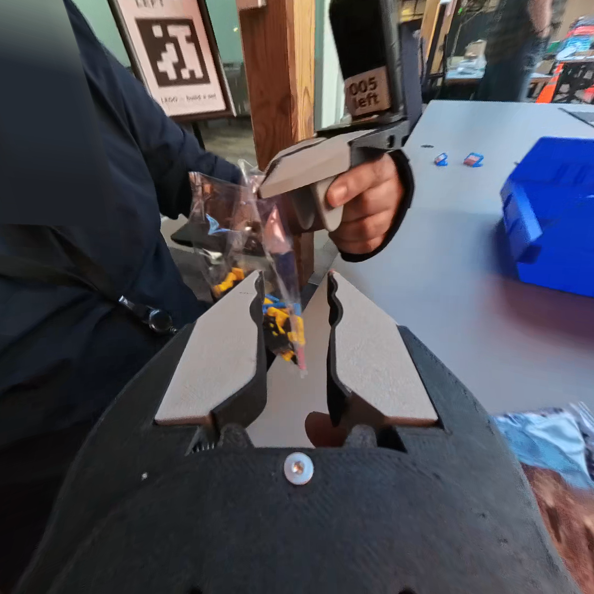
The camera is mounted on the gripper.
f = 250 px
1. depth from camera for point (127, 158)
~27.1 cm.
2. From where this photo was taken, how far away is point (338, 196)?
~17.2 cm.
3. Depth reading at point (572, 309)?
~25.2 cm.
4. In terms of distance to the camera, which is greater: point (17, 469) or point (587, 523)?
Point (17, 469).
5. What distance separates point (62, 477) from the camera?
~23.6 cm.
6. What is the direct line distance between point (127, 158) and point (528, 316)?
~44.7 cm.
